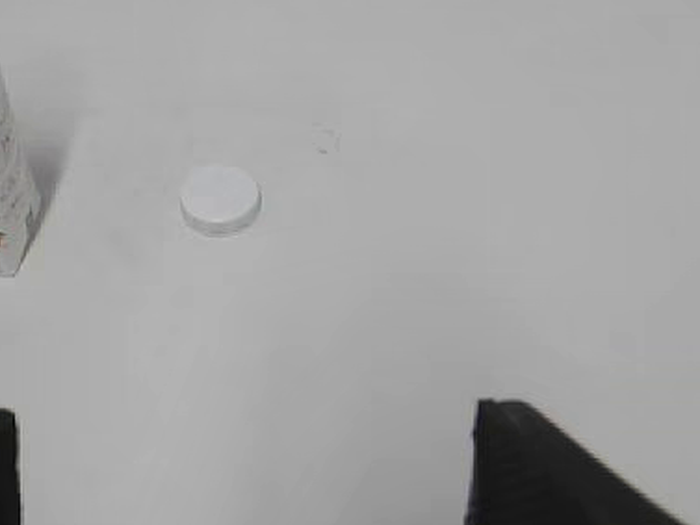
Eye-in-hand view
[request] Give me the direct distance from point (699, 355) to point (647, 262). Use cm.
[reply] About 5.2 cm
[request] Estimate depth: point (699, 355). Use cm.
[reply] About 41.5 cm
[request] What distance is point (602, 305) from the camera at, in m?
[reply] About 0.429 m
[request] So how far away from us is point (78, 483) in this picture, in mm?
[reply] About 357 mm
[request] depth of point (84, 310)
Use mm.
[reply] About 411 mm
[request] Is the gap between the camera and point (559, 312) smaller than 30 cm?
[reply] No
